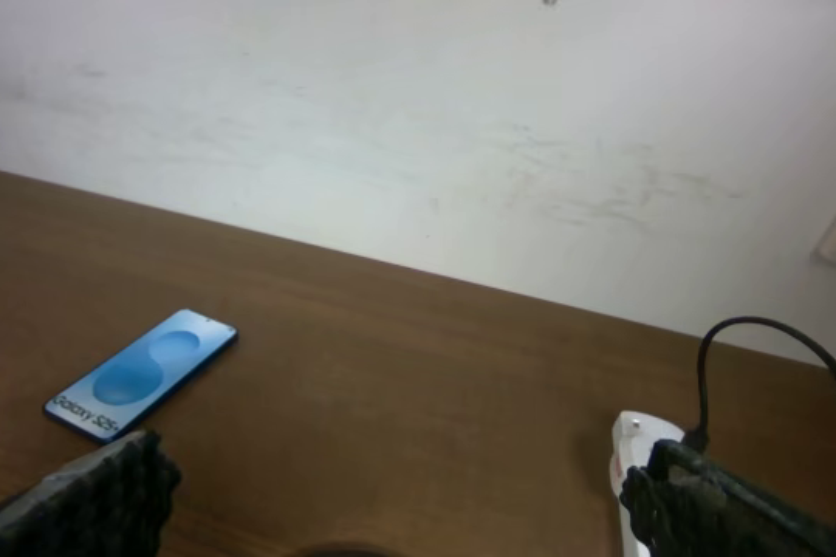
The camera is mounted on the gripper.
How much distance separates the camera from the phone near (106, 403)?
About 41.2 centimetres from the camera.
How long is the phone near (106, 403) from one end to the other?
15.5 centimetres end to end.
